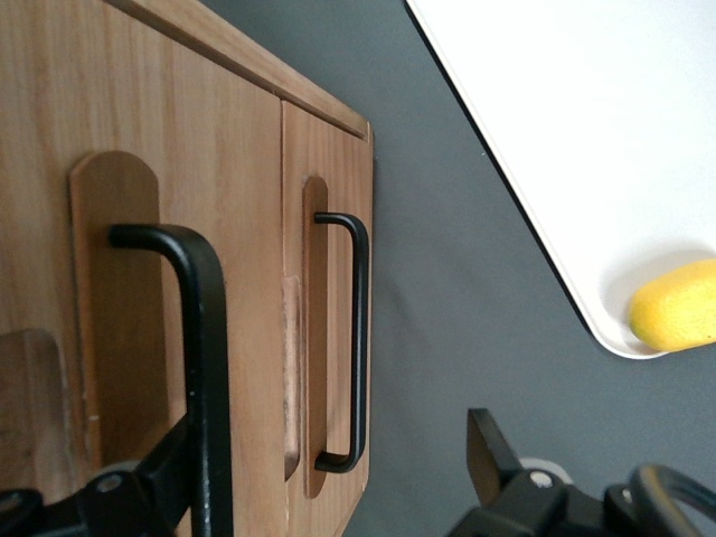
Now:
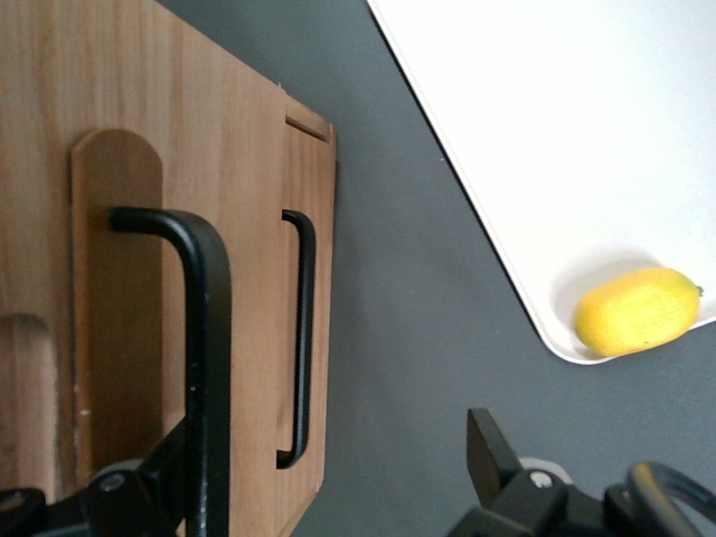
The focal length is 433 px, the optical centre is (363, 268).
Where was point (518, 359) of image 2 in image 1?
[567, 355]
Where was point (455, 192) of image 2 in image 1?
[499, 187]
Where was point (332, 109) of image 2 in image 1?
[369, 106]
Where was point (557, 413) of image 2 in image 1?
[609, 409]
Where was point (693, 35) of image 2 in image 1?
out of view
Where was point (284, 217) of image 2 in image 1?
[336, 220]
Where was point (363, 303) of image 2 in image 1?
[404, 302]
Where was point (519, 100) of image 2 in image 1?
[564, 90]
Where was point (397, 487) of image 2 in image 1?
[444, 485]
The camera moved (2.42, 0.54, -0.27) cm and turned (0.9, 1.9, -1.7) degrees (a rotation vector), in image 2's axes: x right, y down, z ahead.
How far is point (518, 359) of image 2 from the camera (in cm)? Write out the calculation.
Match in image 1: (567, 355)
Lens distortion: small
With the camera's turn undone = (567, 355) rotated by (-0.9, -1.9, 1.7) degrees = (548, 366)
Shift in x = 548 - 518 = 30 px
Pixels from centre = 548 - 363 = 185 px
Depth = (focal length * move right - pixels from centre * move ahead) / shift = (433 * 2.42 - 185 * (-0.27)) / 30 = (1047.86 - (-49.95)) / 30 = 1097.81 / 30 = 36.6 cm
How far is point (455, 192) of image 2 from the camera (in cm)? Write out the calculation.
Match in image 1: (499, 187)
Lens distortion: small
With the camera's turn undone = (499, 187) rotated by (-0.9, -1.9, 1.7) degrees = (485, 199)
Shift in x = 485 - 455 = 30 px
Pixels from centre = 485 - 363 = 122 px
Depth = (focal length * move right - pixels from centre * move ahead) / shift = (433 * 2.42 - 122 * (-0.27)) / 30 = (1047.86 - (-32.94)) / 30 = 1080.8 / 30 = 36.0 cm
